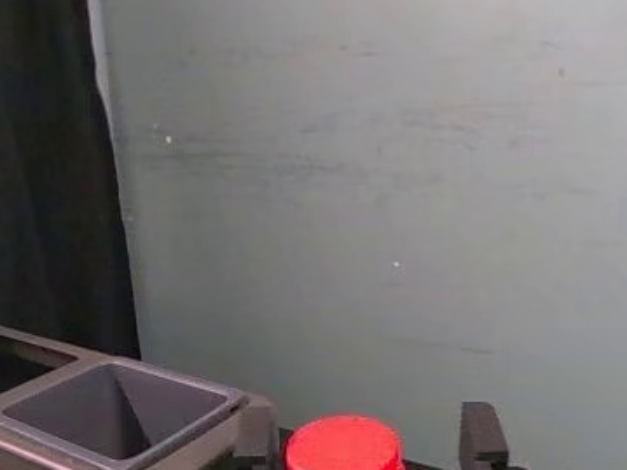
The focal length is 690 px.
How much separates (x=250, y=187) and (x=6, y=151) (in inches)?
12.80

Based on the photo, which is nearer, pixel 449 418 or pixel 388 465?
pixel 388 465

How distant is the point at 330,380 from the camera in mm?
863

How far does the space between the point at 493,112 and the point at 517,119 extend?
0.025 meters

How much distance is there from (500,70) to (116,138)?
53.9 centimetres

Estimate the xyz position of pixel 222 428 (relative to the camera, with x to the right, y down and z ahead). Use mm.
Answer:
(-26, 56, 204)

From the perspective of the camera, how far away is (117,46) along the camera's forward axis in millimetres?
910

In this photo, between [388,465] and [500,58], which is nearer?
[388,465]

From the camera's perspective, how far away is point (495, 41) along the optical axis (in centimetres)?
66.3

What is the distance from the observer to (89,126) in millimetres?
909

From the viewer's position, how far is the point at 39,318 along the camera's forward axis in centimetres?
95.6

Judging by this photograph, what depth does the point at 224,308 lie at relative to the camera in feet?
3.028

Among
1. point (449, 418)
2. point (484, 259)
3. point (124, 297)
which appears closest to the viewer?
point (484, 259)

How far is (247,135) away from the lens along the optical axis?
838mm

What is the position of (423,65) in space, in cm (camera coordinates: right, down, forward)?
(11.5, -17.7, 70.6)

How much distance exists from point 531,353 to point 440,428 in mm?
148

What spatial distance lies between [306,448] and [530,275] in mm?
598

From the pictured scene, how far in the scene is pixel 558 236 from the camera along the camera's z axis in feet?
2.236

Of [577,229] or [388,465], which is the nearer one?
[388,465]

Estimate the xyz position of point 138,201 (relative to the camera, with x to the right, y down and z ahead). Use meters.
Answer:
(-0.242, -0.047, 0.957)

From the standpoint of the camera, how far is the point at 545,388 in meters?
0.728

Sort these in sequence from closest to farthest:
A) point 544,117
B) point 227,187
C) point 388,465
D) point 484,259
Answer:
point 388,465 < point 544,117 < point 484,259 < point 227,187

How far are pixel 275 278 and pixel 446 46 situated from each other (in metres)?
0.356
